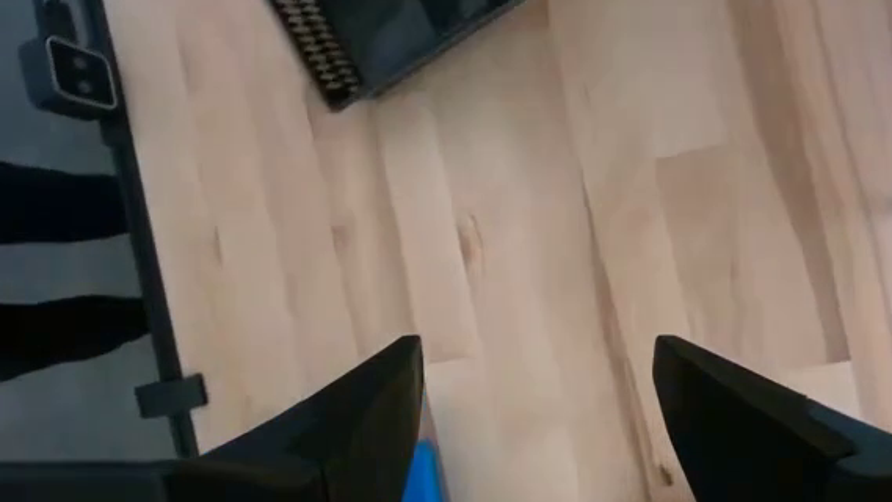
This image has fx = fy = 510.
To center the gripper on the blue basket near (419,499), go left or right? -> left
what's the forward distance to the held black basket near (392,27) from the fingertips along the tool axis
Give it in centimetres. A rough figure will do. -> 30 cm
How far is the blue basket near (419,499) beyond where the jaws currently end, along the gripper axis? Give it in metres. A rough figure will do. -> 0.17 m
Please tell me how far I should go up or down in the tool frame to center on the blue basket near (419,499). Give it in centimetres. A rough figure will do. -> down by 21 cm
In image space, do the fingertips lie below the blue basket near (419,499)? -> no
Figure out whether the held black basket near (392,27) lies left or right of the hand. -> left
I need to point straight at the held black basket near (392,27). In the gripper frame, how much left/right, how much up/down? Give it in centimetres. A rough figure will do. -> left by 9 cm and up by 9 cm
